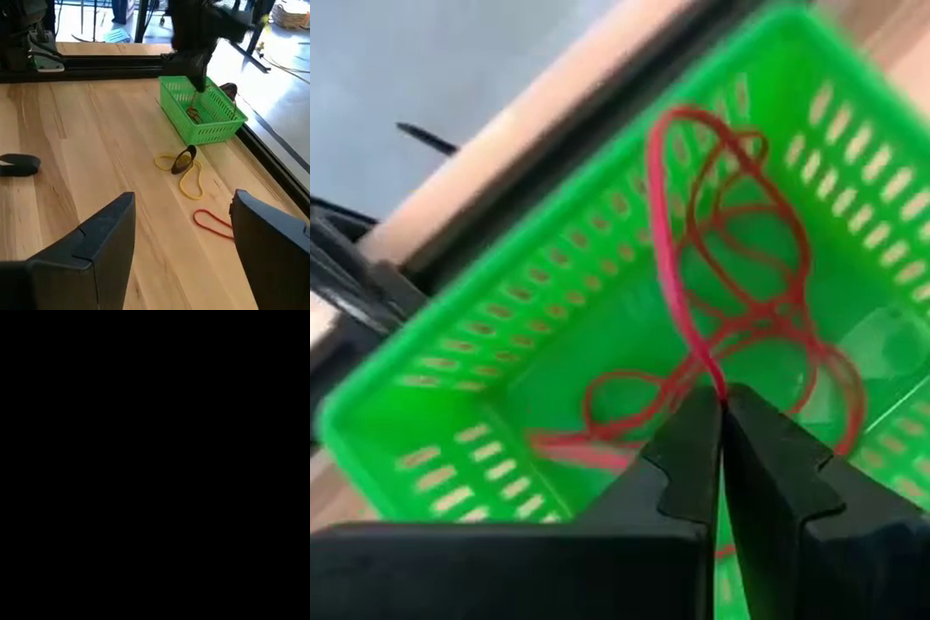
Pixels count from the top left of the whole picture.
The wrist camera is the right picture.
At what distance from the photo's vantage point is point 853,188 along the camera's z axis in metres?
0.15

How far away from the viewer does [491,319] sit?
0.489ft

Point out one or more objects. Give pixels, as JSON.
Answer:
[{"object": "red rubber band", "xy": [710, 259]}]

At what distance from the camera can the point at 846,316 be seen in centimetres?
16.8

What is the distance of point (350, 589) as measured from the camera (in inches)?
1.47

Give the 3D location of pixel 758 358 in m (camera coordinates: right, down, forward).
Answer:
(0.044, 0.015, 0.172)

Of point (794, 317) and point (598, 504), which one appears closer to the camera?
point (598, 504)

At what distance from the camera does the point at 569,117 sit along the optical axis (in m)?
0.17

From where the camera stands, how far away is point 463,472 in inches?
6.24

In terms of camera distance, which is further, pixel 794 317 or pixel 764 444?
pixel 794 317

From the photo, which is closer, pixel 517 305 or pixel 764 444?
pixel 764 444

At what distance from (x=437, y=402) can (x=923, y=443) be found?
5.26 inches

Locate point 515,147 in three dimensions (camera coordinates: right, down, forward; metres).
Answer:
(-0.034, -0.054, 0.191)

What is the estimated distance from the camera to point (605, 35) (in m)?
0.18

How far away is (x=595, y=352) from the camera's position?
0.594 ft

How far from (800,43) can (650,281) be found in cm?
8.1

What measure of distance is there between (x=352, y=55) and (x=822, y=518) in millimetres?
1414
